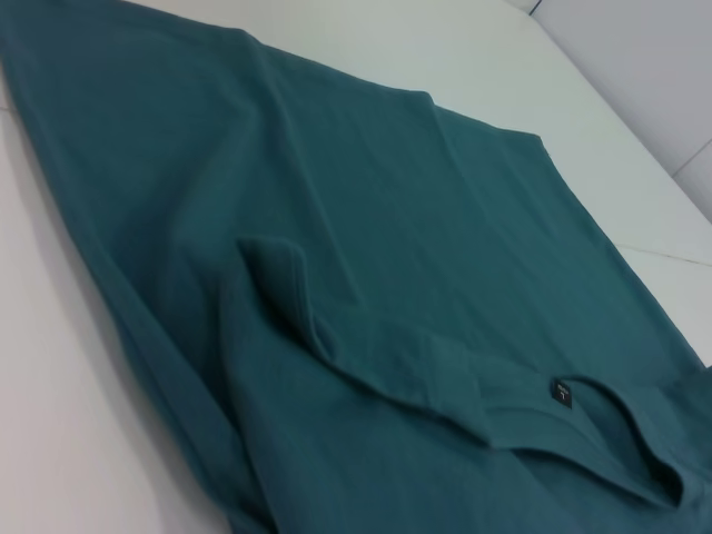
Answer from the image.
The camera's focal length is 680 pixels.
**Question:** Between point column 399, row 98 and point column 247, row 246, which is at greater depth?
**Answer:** Point column 399, row 98.

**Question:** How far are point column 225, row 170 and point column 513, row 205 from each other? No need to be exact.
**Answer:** 0.28 metres.

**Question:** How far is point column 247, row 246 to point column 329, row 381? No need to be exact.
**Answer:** 0.07 metres.

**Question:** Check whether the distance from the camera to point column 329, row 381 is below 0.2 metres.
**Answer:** No.

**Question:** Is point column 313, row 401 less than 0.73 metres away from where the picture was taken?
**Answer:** Yes.

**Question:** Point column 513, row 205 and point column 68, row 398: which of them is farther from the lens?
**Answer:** Point column 513, row 205.

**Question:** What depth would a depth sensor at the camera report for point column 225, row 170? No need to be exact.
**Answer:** 0.39 metres.

